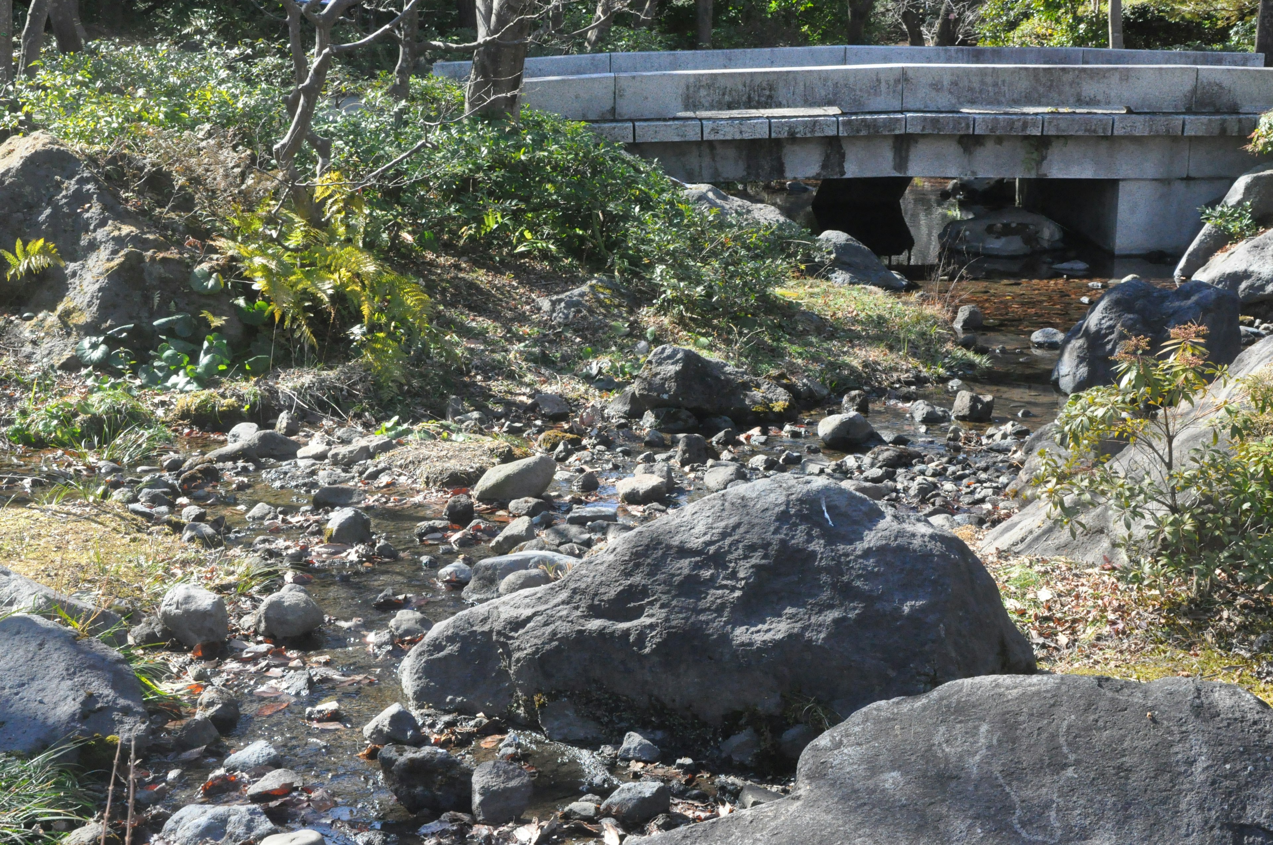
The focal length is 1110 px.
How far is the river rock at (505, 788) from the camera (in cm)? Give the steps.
Endpoints: (499, 759), (499, 824)
Real size ≈ 21.0 cm
Size in pixels = 824 - 759 = 65 px
Distance from the camera = focal length × real size / size in pixels = 1110 × 21.0 / 65 = 358.6 cm
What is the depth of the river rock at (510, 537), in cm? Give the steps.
Endpoints: (490, 548), (532, 523)
Real size ≈ 26.3 cm
Size in pixels = √((532 - 490)² + (548 - 523)²) = 49 px
Distance from the camera = focal length × real size / size in pixels = 1110 × 26.3 / 49 = 595.8 cm
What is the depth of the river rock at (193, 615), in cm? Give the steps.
Endpoints: (159, 615), (228, 615)
Real size ≈ 28.8 cm
Size in pixels = 228 - 159 = 69 px
Distance from the camera = focal length × real size / size in pixels = 1110 × 28.8 / 69 = 463.3 cm
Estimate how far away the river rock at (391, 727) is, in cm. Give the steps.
Endpoints: (364, 736), (427, 737)
Real size ≈ 22.5 cm
Size in pixels = √((427 - 364)² + (737 - 736)²) = 63 px
Distance from the camera = focal length × real size / size in pixels = 1110 × 22.5 / 63 = 396.4 cm
